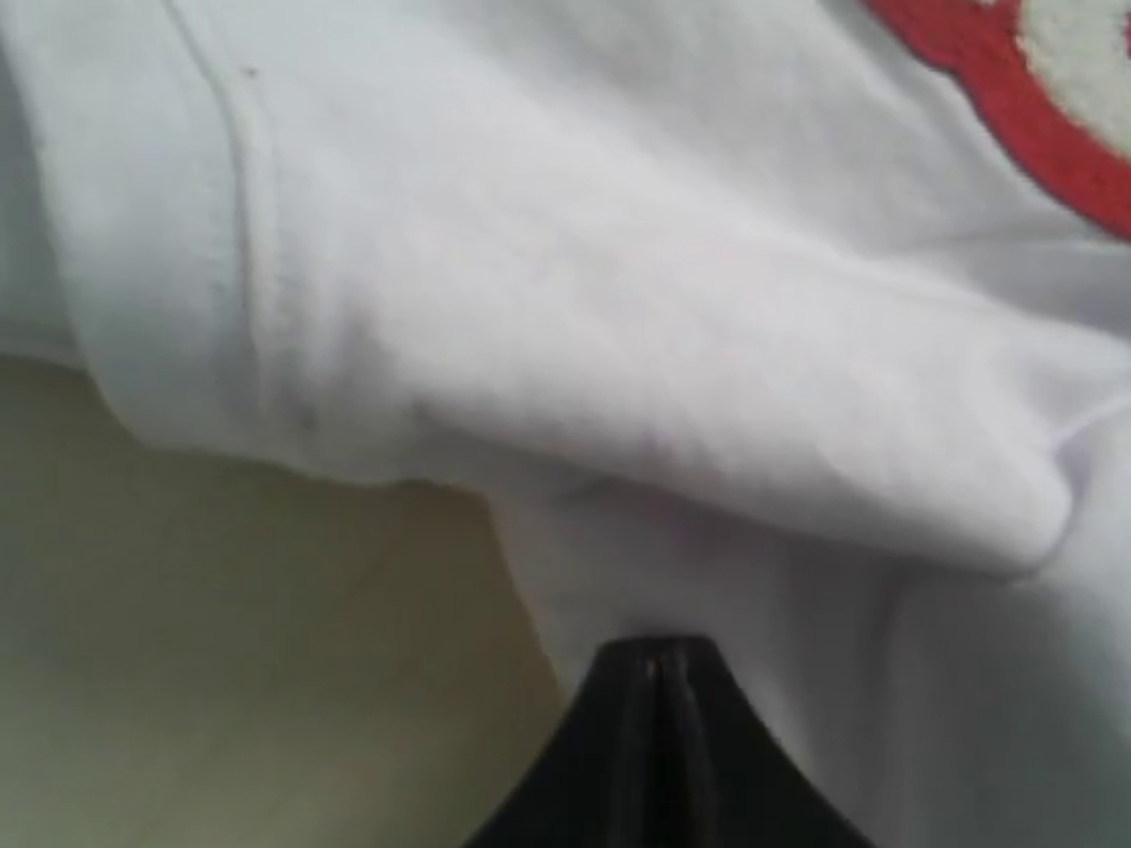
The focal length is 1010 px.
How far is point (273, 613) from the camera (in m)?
0.128
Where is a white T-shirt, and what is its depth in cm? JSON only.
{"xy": [697, 281], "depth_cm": 11.4}
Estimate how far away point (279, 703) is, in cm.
12.7
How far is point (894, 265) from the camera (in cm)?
13.6
